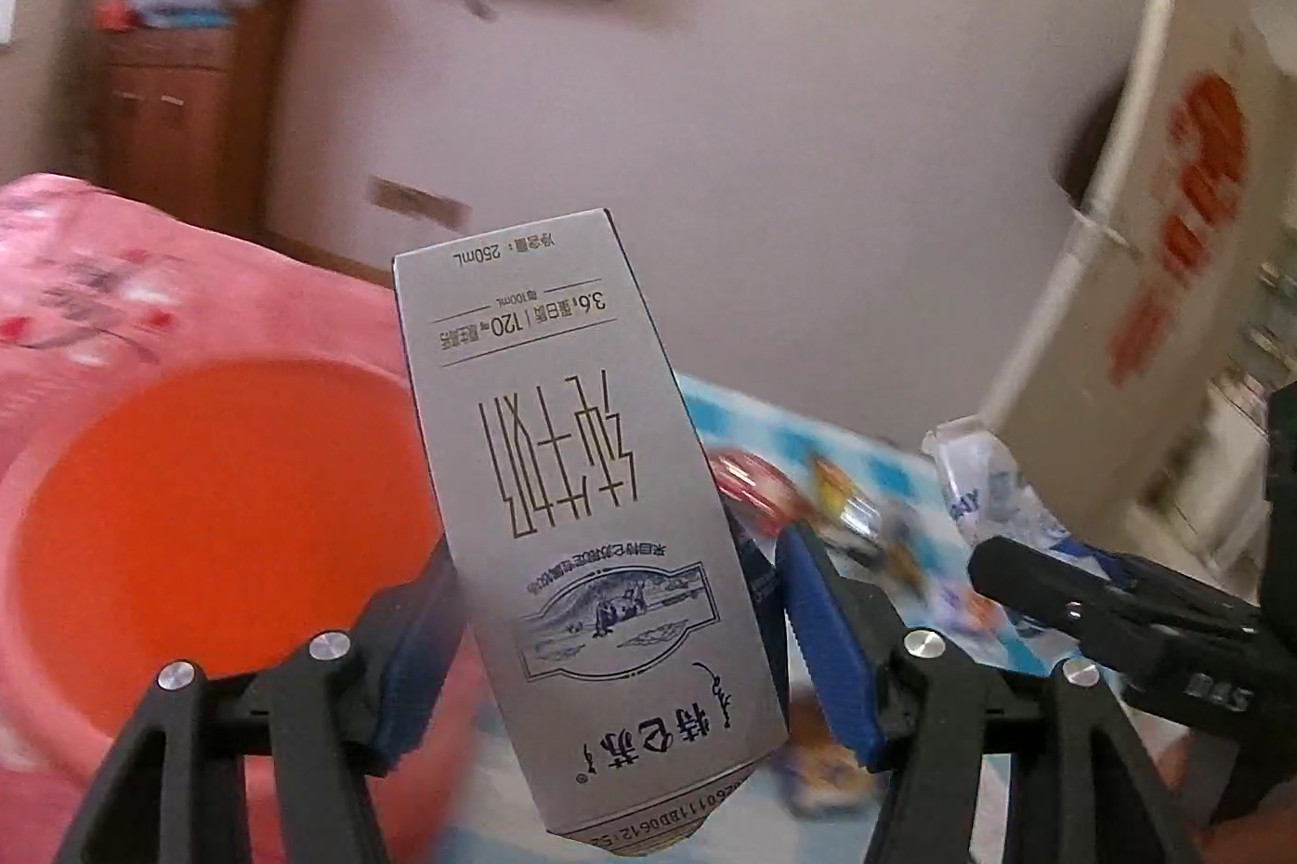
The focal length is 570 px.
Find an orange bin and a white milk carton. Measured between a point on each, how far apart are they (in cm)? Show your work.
Orange bin: at (201, 524), depth ≈ 22.3 cm
White milk carton: at (572, 516), depth ≈ 10.2 cm
Difference in the image plane ≈ 21.1 cm
Depth difference = 22.3 - 10.2 = 12.1 cm
Straight-line distance = sqrt(difference in the image plane^2 + depth difference^2) = sqrt(21.1^2 + 12.1^2) = 24.3 cm
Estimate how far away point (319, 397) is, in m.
0.25
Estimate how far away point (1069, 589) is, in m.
0.11
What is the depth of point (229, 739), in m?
0.05
